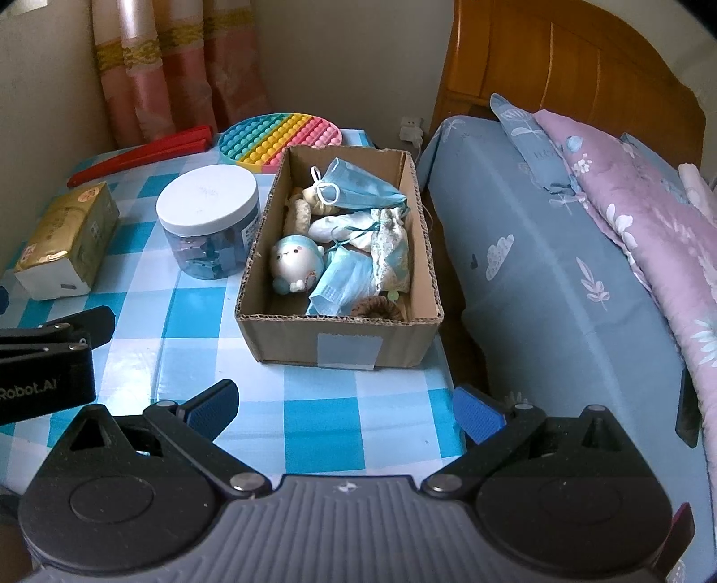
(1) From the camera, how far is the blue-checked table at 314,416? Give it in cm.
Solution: 23.7 centimetres
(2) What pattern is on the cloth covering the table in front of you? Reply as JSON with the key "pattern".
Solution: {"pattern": "checked"}
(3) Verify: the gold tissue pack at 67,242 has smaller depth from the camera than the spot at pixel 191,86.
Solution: yes
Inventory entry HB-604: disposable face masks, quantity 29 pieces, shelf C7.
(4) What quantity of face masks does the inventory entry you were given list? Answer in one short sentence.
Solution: The entry lists 29 pieces.
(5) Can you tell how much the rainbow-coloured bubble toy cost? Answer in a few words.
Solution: No, I can't tell its price.
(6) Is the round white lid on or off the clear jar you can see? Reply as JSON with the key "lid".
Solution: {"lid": "on"}
